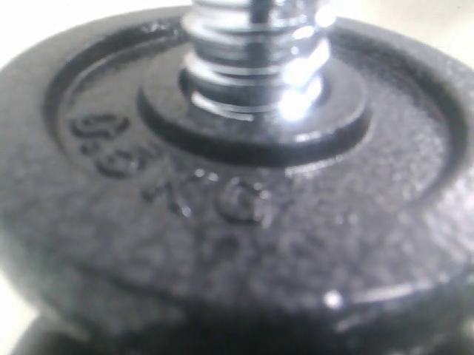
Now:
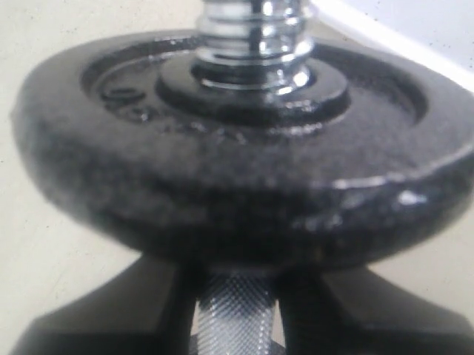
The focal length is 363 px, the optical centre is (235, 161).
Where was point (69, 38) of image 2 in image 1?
out of view
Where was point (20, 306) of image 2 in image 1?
out of view
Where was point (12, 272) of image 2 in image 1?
out of view
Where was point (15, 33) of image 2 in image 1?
out of view
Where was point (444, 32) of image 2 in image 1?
out of view
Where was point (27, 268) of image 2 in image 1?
out of view
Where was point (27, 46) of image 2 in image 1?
out of view
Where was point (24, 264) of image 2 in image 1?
out of view
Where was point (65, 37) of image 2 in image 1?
out of view
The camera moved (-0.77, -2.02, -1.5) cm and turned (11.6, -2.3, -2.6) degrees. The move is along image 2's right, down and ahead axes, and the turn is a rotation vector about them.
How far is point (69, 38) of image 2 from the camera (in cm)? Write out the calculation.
In image 1: out of view, so can't triangulate
Estimated depth ~ 30.3 cm
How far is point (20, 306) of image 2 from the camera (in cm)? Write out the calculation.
In image 1: out of view, so can't triangulate
Estimated depth ~ 26.6 cm
